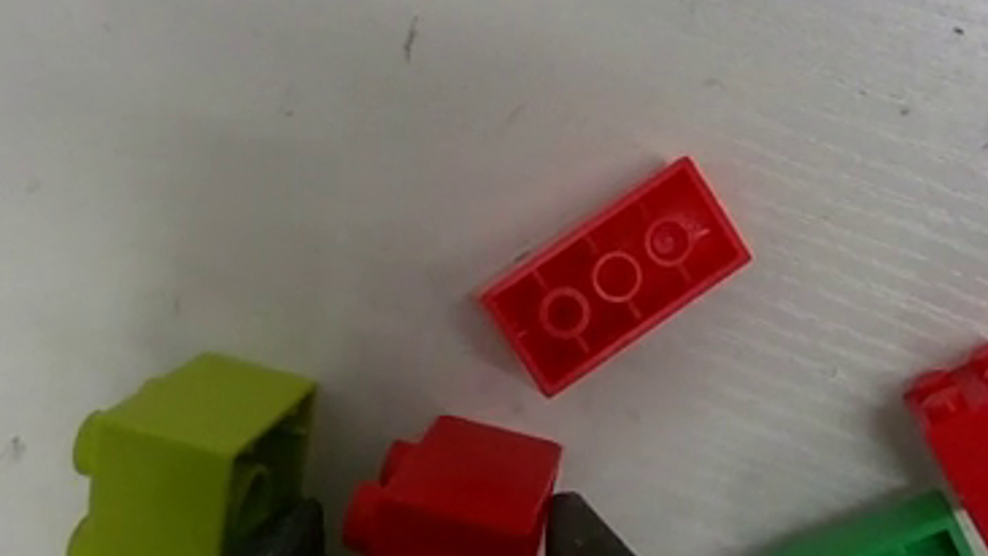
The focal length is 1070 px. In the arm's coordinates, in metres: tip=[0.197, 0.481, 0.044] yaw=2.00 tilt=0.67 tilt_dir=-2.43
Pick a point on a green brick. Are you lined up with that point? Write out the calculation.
Green brick: at (187, 465)
Where the gripper would land if lowered vertically: (435, 517)
Gap right in the picture ≈ -0.027 m
Gap up in the picture ≈ 0.012 m
Picture right, in the arm's axes = (cos(yaw), sin(yaw)) = (cos(2.00), sin(2.00)) = (-0.416, 0.909)
Picture up, in the arm's axes = (-sin(yaw), cos(yaw)) = (-0.909, -0.416)
Move = gap right × picture right + gap up × picture up = -0.027 × (-0.416, 0.909) + 0.012 × (-0.909, -0.416) = (0.000, -0.030) m
Target = tip + move = (0.197, 0.481) + (0.000, -0.030) = (0.197, 0.451) m
Length of the move = √(0.000² + (-0.030)²) = 0.030 m
Lined up (within 0.02 m)? 0.030 ≥ 0.02, so no
